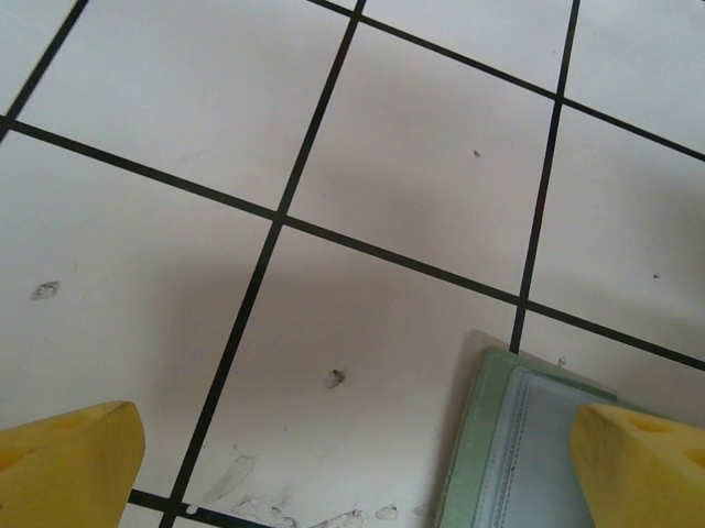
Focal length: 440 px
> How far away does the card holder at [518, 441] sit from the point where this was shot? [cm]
It's 15.6 centimetres away.
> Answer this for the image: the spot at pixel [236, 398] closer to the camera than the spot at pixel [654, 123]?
Yes.
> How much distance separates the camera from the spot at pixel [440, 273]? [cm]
Somewhere near 16.7 centimetres.
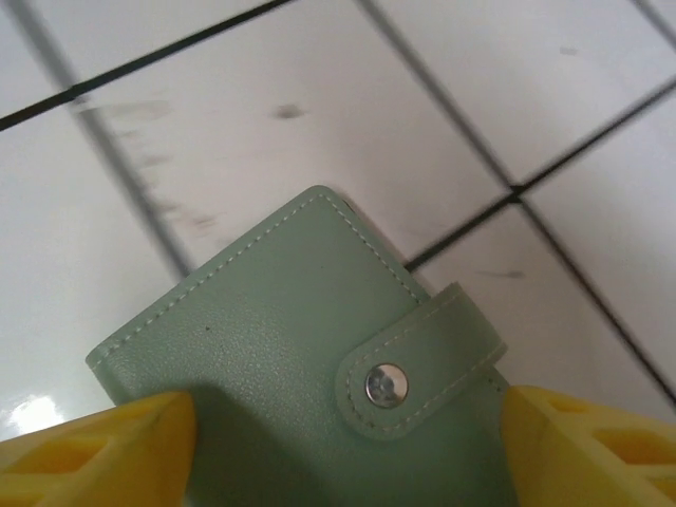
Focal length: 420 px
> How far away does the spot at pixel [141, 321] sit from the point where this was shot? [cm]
It's 10.2 centimetres away.
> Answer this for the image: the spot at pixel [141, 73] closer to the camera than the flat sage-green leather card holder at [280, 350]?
No.
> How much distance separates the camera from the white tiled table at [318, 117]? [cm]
Somewhere near 13.3 centimetres.
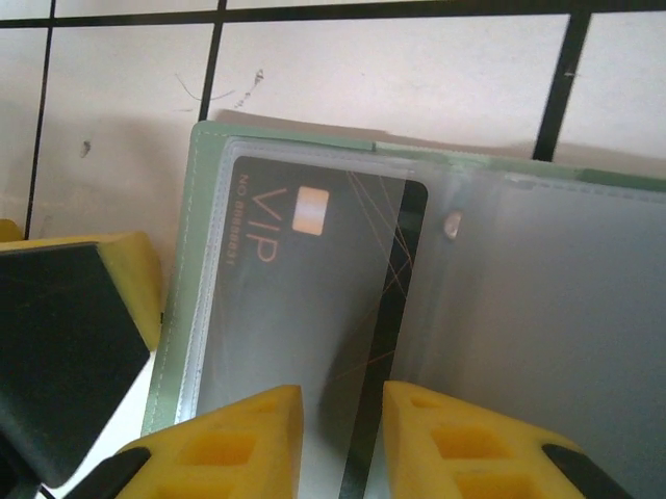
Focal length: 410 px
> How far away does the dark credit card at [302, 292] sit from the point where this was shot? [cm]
It's 10.8 centimetres away.
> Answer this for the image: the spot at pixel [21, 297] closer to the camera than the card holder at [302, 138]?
Yes.
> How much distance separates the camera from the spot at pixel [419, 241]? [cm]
Somewhere near 9.4 centimetres.
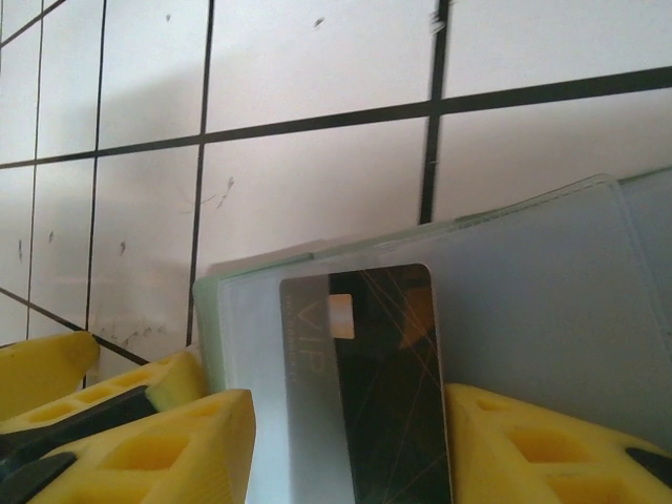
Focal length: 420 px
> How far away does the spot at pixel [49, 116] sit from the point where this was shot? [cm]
It's 27.2 centimetres away.
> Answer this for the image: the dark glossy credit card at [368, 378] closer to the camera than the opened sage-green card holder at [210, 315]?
Yes.
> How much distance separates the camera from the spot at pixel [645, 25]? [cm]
Somewhere near 7.7 centimetres.
